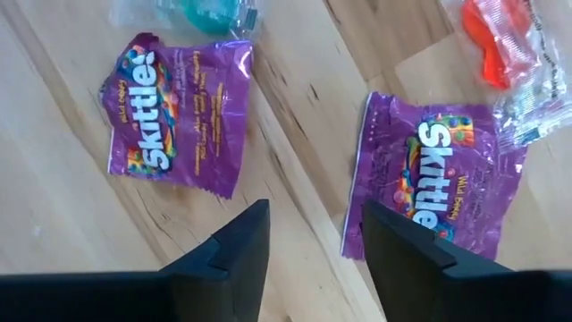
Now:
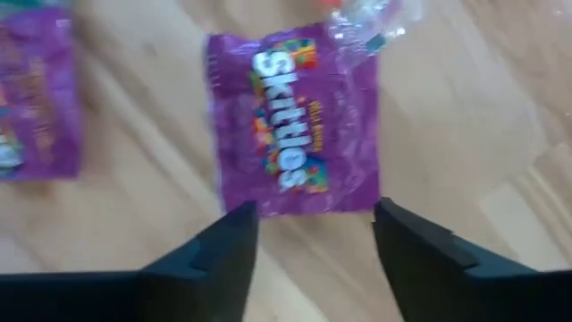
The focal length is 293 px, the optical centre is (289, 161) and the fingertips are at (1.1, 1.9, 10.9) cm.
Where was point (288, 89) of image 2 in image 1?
[441, 161]
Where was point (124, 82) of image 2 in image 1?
[279, 114]
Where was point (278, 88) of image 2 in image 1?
[433, 159]
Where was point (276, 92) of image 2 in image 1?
[430, 161]
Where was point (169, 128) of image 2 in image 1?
[313, 165]
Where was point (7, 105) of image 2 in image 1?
[176, 116]
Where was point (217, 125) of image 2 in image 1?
[358, 172]
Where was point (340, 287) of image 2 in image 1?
out of view
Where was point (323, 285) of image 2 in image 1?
out of view
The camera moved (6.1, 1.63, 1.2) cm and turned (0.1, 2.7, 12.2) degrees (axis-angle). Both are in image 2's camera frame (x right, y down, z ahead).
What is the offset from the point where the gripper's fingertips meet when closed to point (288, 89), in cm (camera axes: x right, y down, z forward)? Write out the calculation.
In image 1: (441, 161)
Lens distortion: small
Without the rotation = (441, 161) rotated by (-0.1, -2.7, -12.2) degrees = (421, 132)
Disparity in x = 421 - 288 = 133 px
Pixels from centre = 421 - 289 = 132 px
Depth = (focal length × move right - pixels from centre × move ahead) / disparity = (293 × 6.1 - 132 × 1.2) / 133 = (1787.3 - 158.4) / 133 = 1628.9 / 133 = 12.2 cm
Right of the camera = (x - centre x) × depth / focal length = (288 - 289) × 12.2 / 293 = 0.0 cm
Down from the camera = (y - centre y) × depth / focal length = (89 - 161) × 12.2 / 293 = -3.0 cm
Offset = (right, down, depth) - fingertips = (0.0, -3.0, 12.2) - (1.1, 1.9, 10.9) = (-1.1, -4.9, 1.3) cm
Would closing now pinch that exact spot? no
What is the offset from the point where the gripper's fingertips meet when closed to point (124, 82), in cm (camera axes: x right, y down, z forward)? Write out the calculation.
In image 1: (279, 114)
Lens distortion: small
Without the rotation = (279, 114) rotated by (-0.1, -2.7, -12.2) degrees = (256, 119)
Disparity in x = 256 - 124 = 132 px
Pixels from centre = 256 - 289 = -33 px
Depth = (focal length × move right - pixels from centre × move ahead) / disparity = (293 × 6.1 - (-33) × 1.2) / 132 = (1787.3 - (-39.6)) / 132 = 1826.9 / 132 = 13.8 cm
Right of the camera = (x - centre x) × depth / focal length = (124 - 289) × 13.8 / 293 = -7.8 cm
Down from the camera = (y - centre y) × depth / focal length = (82 - 161) × 13.8 / 293 = -3.7 cm
Offset = (right, down, depth) - fingertips = (-7.8, -3.7, 13.8) - (1.1, 1.9, 10.9) = (-8.9, -5.6, 2.9) cm
Would closing now pinch that exact spot? no
